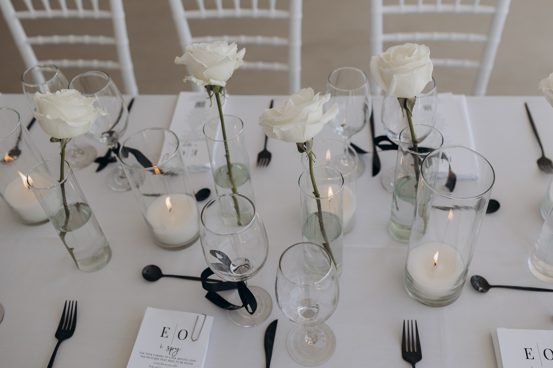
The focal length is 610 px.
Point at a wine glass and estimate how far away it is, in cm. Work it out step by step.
Location: (236, 250)
Opposite edges: (223, 194), (254, 325)
Apparent span = sqrt((254 - 223)^2 + (325 - 194)^2) = 135 px
True span ≈ 15.8 cm
Depth = focal length * true span / apparent span = 610 * 15.8 / 135 = 71.4 cm
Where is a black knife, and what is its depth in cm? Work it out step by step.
Location: (374, 147)
Opposite edges: (371, 108), (375, 175)
Apparent span = sqrt((375 - 371)^2 + (175 - 108)^2) = 67 px
True span ≈ 10.1 cm
Depth = focal length * true span / apparent span = 610 * 10.1 / 67 = 92.0 cm
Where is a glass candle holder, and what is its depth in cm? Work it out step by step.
Location: (447, 223)
Opposite edges: (428, 304), (463, 147)
Apparent span = sqrt((463 - 428)^2 + (304 - 147)^2) = 161 px
True span ≈ 19.1 cm
Depth = focal length * true span / apparent span = 610 * 19.1 / 161 = 72.4 cm
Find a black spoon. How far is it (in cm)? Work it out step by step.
Location: (158, 274)
Opposite edges: (142, 271), (222, 281)
Apparent span = sqrt((222 - 142)^2 + (281 - 271)^2) = 81 px
True span ≈ 10.6 cm
Depth = focal length * true span / apparent span = 610 * 10.6 / 81 = 79.8 cm
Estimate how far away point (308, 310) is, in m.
0.648
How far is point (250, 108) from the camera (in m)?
1.064
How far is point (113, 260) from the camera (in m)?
0.830
